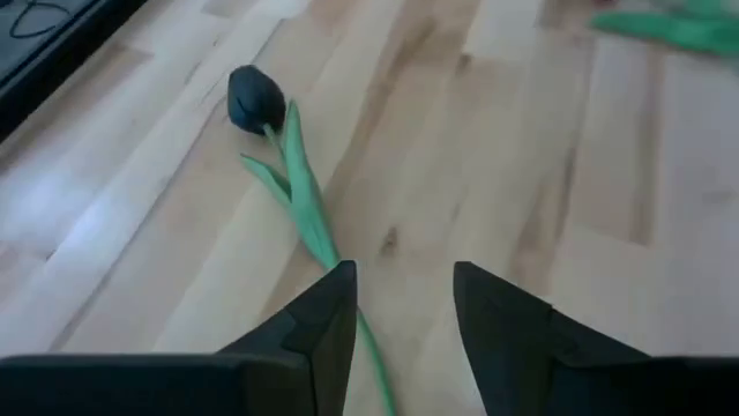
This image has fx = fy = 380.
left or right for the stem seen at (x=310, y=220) left
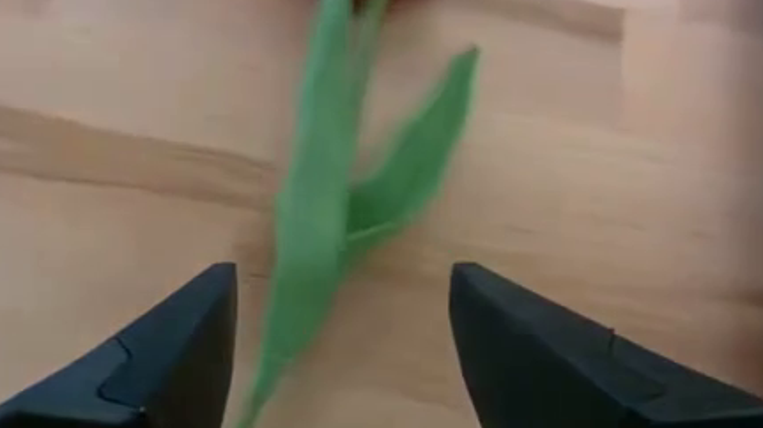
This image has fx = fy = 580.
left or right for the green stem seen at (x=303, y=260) left
